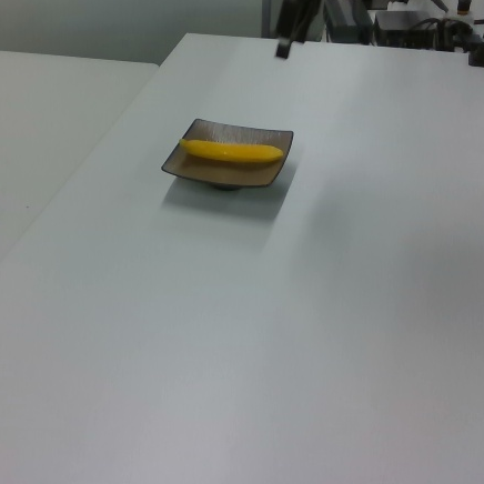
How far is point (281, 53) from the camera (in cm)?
109.7
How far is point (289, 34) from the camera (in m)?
1.057
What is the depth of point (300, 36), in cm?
117.0
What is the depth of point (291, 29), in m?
1.052
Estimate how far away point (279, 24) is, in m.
1.058
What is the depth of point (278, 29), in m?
1.062
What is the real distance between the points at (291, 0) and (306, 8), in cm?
4.8
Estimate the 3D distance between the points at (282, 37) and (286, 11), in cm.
4.5
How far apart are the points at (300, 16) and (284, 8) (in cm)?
5.2
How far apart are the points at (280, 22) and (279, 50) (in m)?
0.052
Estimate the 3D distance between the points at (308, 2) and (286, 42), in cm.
6.9
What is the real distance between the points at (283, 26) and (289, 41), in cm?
2.6
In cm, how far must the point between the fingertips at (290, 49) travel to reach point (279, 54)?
5.4
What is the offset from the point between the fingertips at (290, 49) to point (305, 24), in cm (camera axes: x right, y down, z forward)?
2.9, -4.5, 1.2
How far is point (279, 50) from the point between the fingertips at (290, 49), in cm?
5.7
